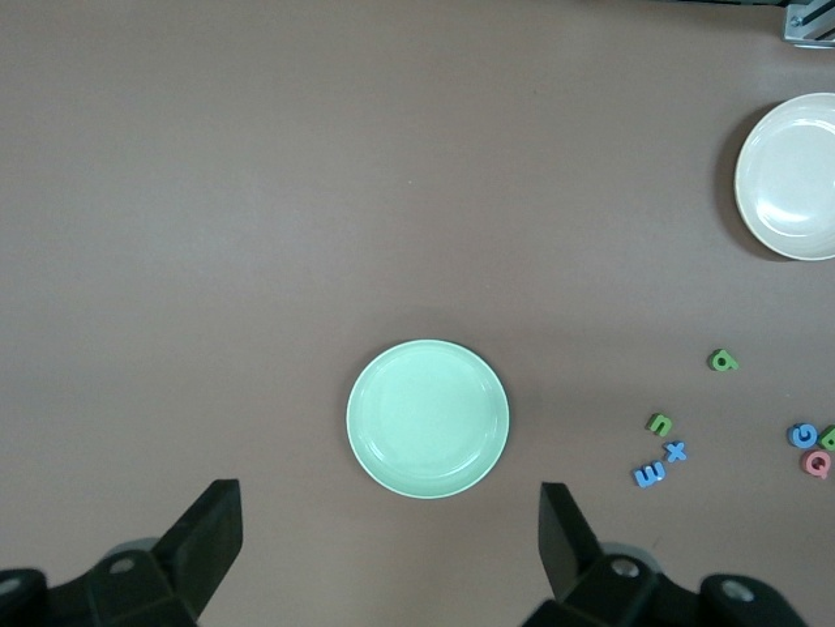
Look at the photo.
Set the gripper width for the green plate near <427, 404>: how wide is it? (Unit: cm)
Around 19.9 cm, I'd say.
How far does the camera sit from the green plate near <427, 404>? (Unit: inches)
Estimated at 25.2 in.
